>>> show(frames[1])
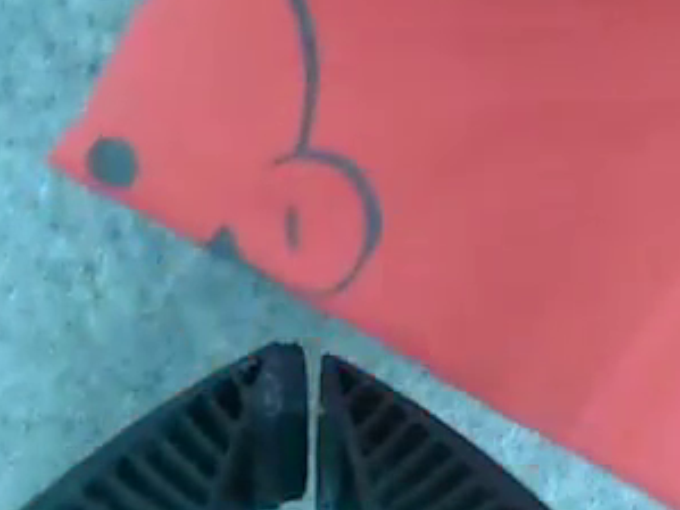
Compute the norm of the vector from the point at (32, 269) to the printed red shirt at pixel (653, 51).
15cm
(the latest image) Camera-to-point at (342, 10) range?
17cm
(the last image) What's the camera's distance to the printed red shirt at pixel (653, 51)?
17cm
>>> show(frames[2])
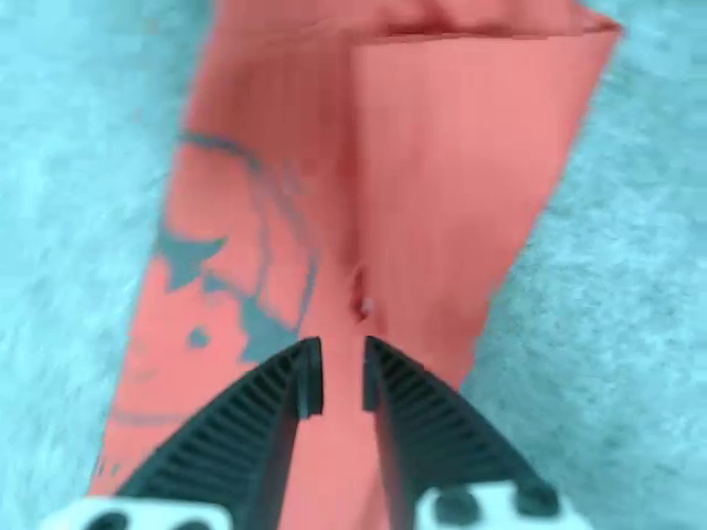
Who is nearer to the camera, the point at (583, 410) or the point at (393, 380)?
The point at (393, 380)
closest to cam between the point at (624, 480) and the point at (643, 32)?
The point at (643, 32)
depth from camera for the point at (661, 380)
19cm
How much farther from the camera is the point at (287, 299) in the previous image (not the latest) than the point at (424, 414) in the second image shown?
15cm
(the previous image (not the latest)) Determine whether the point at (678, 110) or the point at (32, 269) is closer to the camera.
The point at (678, 110)
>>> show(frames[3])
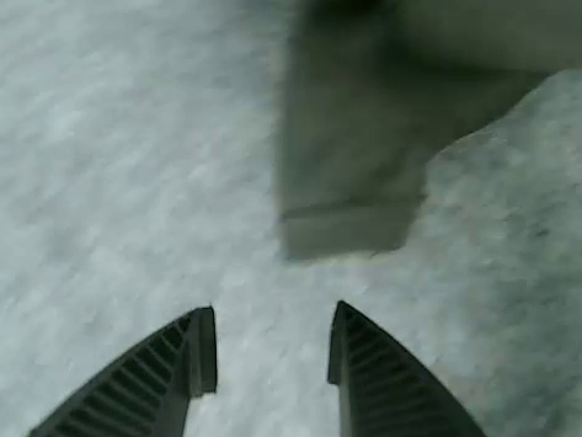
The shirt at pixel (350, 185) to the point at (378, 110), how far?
3cm
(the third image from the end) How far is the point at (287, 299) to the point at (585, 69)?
10cm
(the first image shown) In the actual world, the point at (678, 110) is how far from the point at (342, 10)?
6cm
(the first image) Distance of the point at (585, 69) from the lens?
17cm
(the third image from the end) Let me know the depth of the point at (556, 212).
17cm
